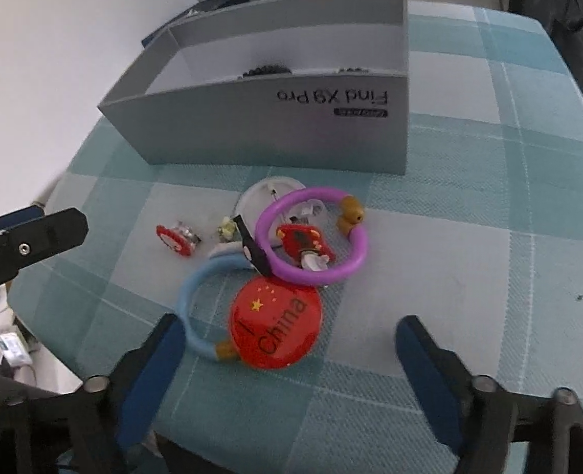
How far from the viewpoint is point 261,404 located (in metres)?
0.12

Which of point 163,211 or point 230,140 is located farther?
point 163,211

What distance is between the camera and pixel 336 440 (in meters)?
0.11

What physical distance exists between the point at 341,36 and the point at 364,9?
2.7 centimetres

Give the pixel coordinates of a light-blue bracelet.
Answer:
(192,287)

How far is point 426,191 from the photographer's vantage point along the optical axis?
5.81 inches

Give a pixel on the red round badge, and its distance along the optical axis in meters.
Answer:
[276,322], 0.122 meters

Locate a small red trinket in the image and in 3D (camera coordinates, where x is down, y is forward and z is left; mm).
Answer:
(177, 236), at (0, 156, 59)

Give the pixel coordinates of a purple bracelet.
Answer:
[309,236]

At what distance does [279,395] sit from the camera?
123 mm

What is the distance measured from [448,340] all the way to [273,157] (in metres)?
0.13

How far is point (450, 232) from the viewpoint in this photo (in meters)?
0.13

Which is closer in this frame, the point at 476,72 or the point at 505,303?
the point at 505,303

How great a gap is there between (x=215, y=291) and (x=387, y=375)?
0.09m

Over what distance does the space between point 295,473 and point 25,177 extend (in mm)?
1016

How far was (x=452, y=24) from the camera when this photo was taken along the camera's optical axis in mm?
207

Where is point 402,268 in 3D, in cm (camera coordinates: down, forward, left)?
(1.4, 13.4, -4.9)

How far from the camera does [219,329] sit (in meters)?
0.14

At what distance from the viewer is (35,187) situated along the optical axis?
2.350 feet

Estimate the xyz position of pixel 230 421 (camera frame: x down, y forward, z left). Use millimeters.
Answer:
(82, 122, 27)

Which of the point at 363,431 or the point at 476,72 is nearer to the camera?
the point at 363,431
